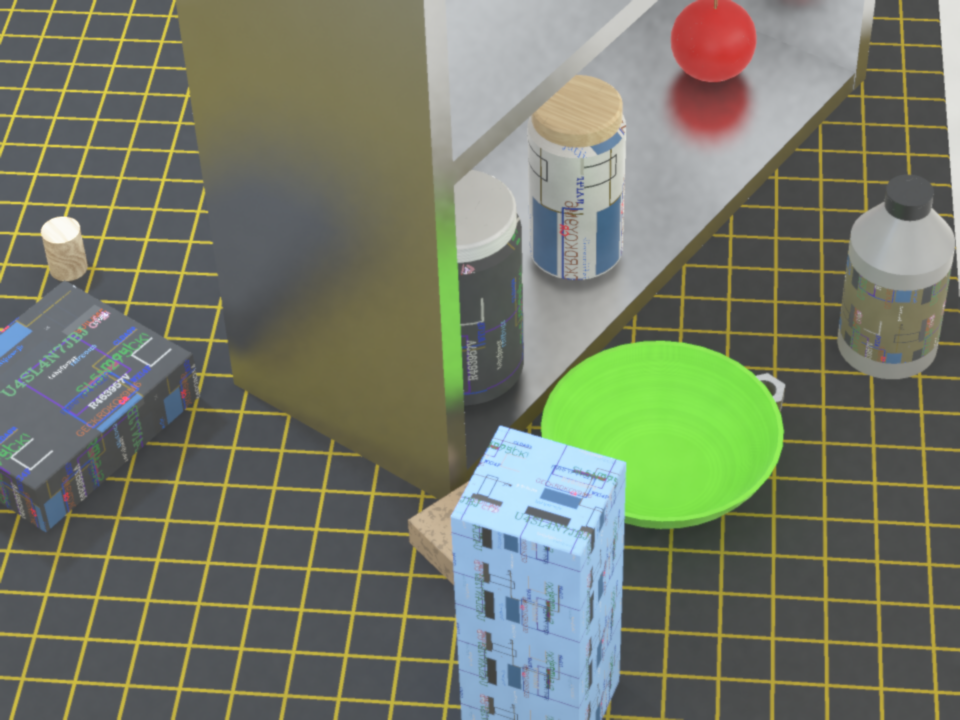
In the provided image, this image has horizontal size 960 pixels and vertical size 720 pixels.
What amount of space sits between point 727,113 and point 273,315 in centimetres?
42.6

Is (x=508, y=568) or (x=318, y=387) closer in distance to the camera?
(x=508, y=568)

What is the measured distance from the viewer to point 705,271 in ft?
5.265

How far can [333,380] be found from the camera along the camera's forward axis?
1.458m

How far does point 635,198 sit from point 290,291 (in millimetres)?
319

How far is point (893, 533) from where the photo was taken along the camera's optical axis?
1438mm

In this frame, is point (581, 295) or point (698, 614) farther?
point (581, 295)

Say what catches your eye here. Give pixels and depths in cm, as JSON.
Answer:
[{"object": "cylinder", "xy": [64, 248], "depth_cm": 159.2}, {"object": "box", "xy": [80, 399], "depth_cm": 147.7}]

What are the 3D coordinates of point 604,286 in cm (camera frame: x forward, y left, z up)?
(157.2, -8.6, 5.1)

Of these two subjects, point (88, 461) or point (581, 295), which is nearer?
point (88, 461)

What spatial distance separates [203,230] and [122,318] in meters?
0.143

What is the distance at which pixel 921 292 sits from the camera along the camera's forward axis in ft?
4.829

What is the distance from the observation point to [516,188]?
164.3 centimetres

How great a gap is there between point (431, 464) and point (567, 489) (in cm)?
25.1

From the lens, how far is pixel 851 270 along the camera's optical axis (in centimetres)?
149.0

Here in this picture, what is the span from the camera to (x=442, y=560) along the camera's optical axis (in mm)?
1413

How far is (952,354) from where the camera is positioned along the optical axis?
1544 mm

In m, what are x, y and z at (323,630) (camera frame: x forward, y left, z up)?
(1.397, 0.096, -0.166)
